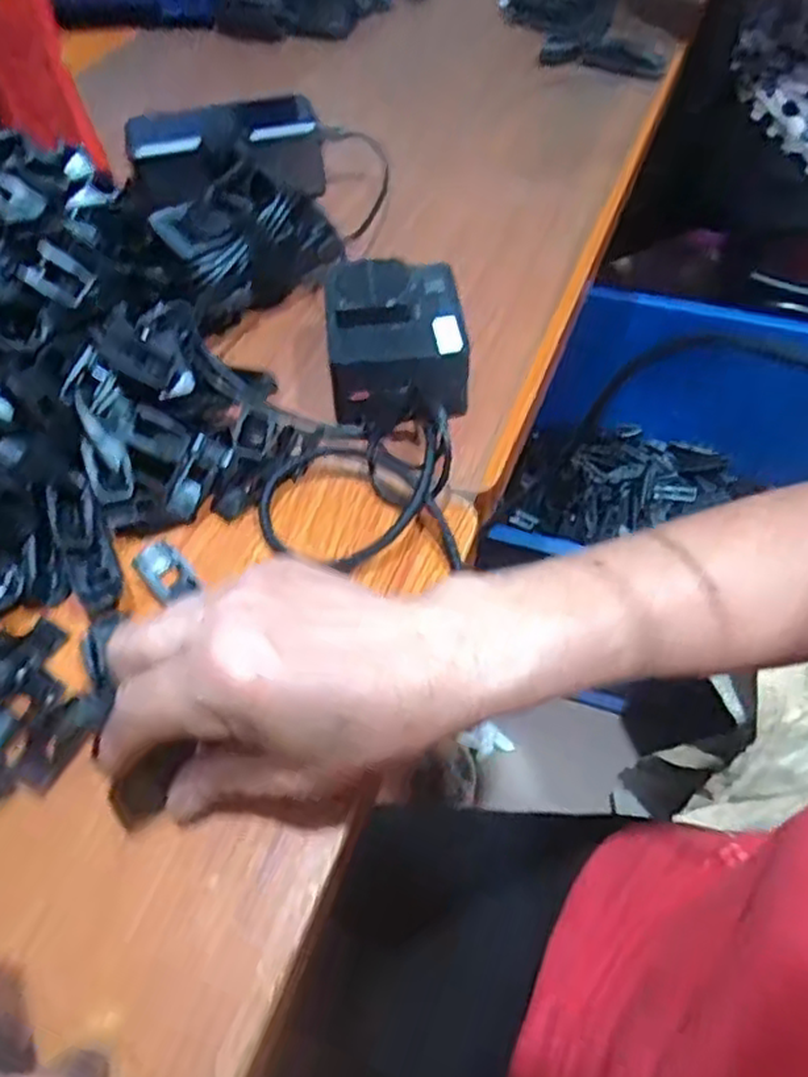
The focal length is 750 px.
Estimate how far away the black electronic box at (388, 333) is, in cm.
39.4
